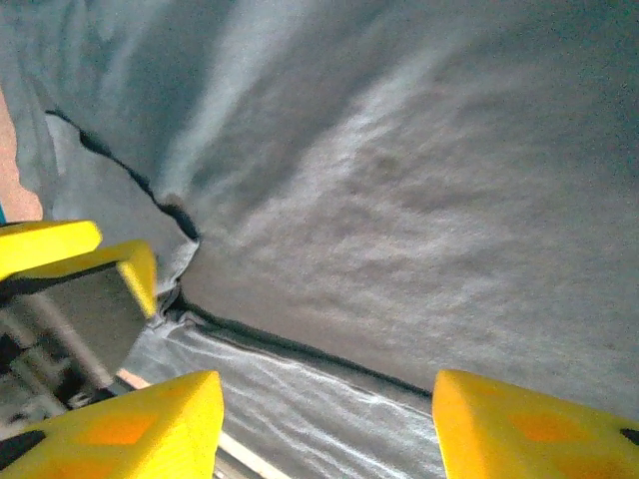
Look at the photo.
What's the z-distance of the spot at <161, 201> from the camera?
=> 285 millimeters
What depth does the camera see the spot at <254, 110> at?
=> 203 millimeters
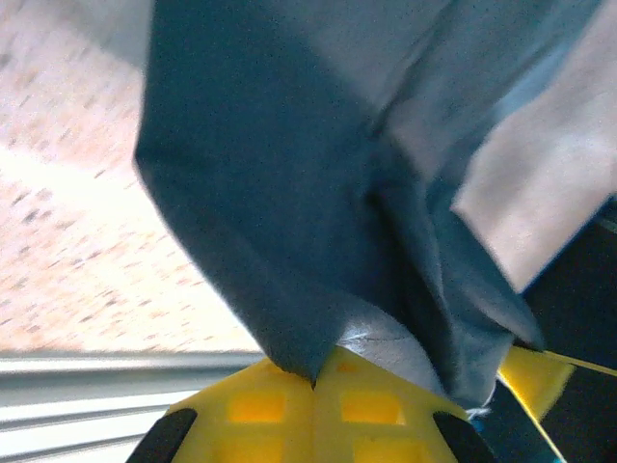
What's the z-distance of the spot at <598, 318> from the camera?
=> 620 millimeters
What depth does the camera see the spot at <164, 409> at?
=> 252 millimeters
